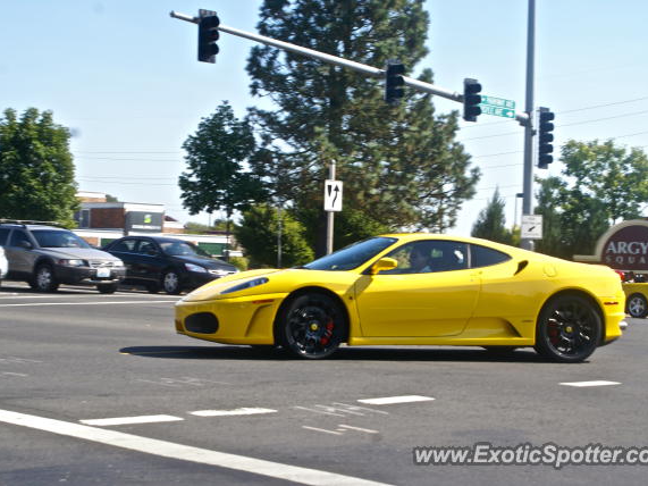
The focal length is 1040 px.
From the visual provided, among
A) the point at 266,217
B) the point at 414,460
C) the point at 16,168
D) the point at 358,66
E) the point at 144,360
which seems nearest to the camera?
the point at 414,460

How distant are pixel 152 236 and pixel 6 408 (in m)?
21.4

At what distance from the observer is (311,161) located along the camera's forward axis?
44.1 metres

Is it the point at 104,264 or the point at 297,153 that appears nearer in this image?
the point at 104,264

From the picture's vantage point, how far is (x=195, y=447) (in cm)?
560

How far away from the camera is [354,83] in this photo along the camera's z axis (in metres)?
43.6

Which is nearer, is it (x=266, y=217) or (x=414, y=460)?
(x=414, y=460)

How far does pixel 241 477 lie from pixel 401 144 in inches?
1610

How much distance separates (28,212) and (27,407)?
39683 mm

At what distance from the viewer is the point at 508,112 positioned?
23.6 meters

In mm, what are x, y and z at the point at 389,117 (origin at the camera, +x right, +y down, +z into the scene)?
(2818, -5369, 44311)

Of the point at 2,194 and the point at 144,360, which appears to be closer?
the point at 144,360

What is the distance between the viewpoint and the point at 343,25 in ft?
146

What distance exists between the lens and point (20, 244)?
25067mm

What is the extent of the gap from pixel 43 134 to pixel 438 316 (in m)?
38.4

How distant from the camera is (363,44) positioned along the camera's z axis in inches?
1768

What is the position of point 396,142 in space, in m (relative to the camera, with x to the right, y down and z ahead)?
(3.19, -4.41, 45.50)

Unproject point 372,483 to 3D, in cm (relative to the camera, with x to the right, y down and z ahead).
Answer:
(23, 113, 488)

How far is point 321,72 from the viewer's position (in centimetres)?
4344

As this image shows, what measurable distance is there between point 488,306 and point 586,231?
159ft

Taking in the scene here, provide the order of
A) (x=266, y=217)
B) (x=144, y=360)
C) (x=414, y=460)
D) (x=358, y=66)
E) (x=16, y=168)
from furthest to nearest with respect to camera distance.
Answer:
(x=266, y=217) > (x=16, y=168) > (x=358, y=66) > (x=144, y=360) > (x=414, y=460)

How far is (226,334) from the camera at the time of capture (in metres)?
9.96

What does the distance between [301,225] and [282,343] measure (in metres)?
45.3
